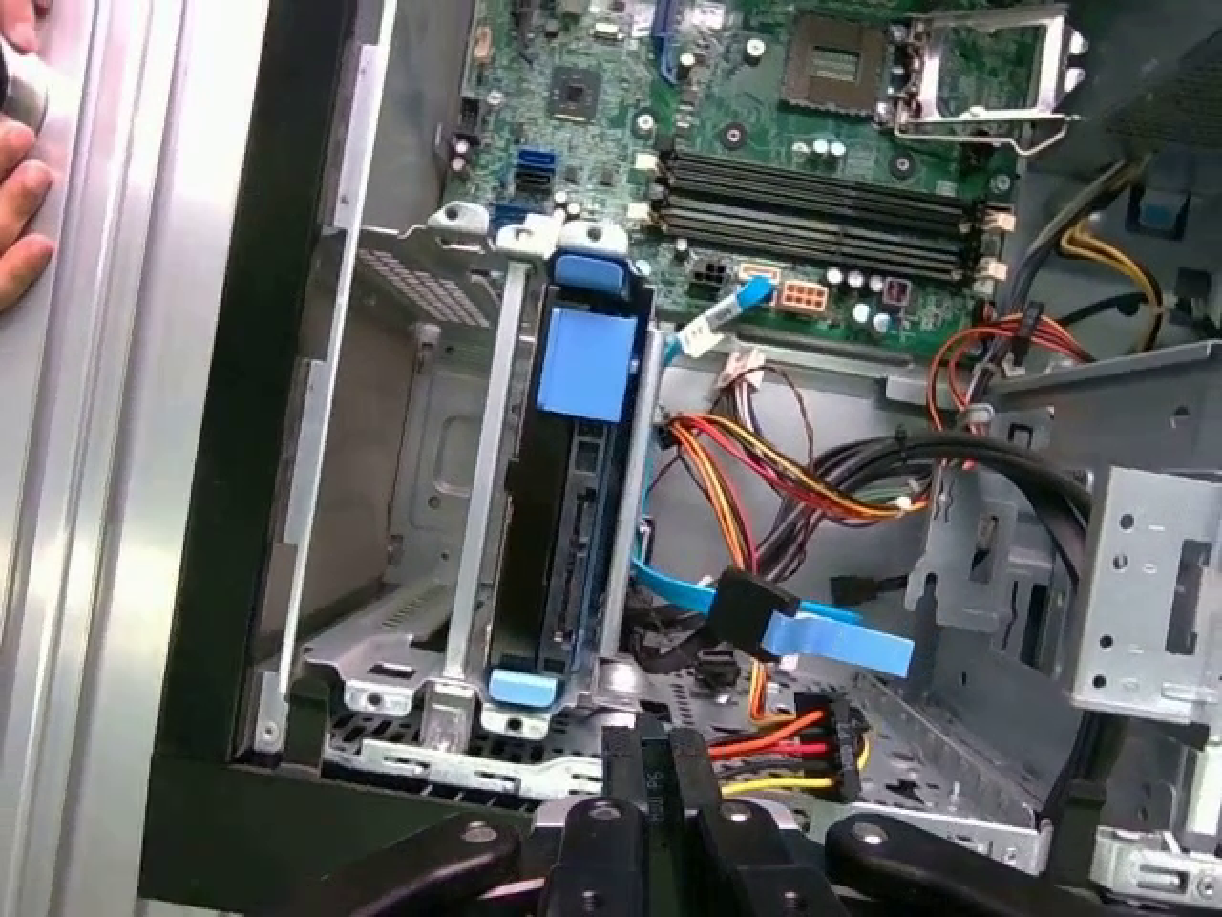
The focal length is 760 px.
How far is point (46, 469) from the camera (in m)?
0.349
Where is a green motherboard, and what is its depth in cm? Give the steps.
Location: (749, 96)
Endpoints: (449, 178), (1016, 178)
Size in pixels = 1016 - 449 = 567 px
True size ≈ 24.7 cm
Depth = focal length * true size / size in pixels = 760 * 24.7 / 567 = 33.1 cm
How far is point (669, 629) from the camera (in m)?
0.277
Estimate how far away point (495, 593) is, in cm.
19.4
